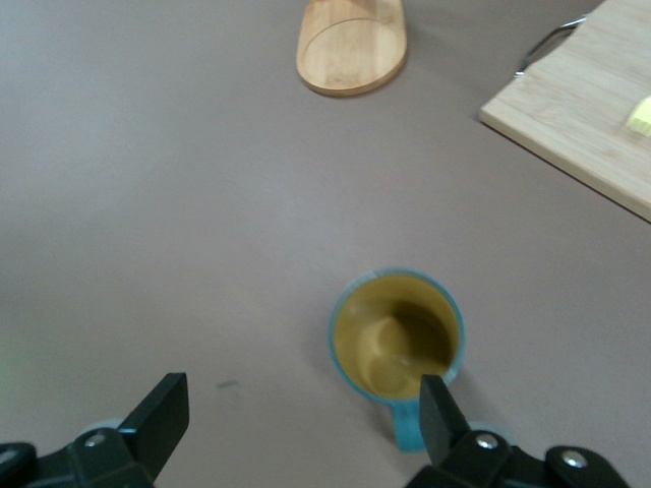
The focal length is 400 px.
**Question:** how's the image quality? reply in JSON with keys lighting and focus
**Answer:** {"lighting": "dim, fairly even", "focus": "slightly soft"}

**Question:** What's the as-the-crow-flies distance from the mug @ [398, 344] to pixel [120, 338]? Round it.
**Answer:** 0.27 m

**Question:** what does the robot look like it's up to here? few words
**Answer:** probably reaching for a mug

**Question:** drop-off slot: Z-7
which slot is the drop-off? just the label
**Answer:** Z-7

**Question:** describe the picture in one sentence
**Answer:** A black two-fingered gripper is over a grey surface with a blue-rimmed mug that's yellow inside, a rounded wooden piece at the top and a light wooden board at the top right.

